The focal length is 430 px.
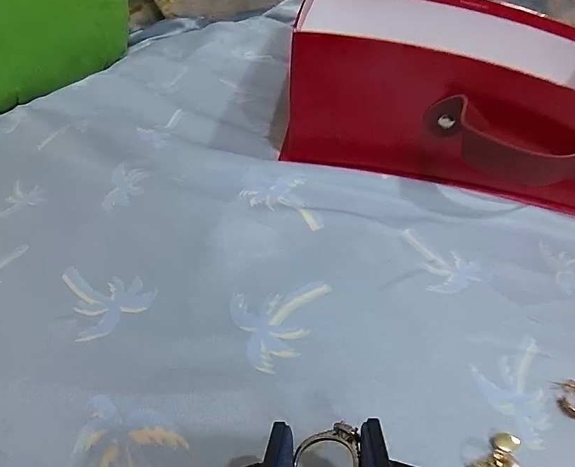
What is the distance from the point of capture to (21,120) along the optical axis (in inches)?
13.98

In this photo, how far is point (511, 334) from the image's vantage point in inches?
6.94

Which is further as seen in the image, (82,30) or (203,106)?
(82,30)

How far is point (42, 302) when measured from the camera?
18.1 centimetres

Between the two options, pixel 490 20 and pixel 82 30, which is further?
pixel 82 30

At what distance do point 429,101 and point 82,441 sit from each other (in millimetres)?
245

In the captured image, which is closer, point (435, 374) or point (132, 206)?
point (435, 374)

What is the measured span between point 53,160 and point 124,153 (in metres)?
0.057

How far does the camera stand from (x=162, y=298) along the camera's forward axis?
18.6 cm

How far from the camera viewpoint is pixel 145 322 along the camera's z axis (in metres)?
0.175

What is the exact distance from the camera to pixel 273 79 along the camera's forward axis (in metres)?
0.394

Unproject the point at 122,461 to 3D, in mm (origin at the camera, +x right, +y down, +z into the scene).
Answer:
(-59, 74, 126)

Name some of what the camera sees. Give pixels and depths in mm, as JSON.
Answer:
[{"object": "blue cloth", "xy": [112, 301], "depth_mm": 183}]

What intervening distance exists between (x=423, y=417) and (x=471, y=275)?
0.293ft

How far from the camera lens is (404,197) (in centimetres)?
25.2

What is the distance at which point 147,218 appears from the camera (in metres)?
0.232

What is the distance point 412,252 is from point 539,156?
0.095 m

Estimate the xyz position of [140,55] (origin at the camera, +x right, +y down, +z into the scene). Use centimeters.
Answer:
(-16.6, -20.6, 44.5)
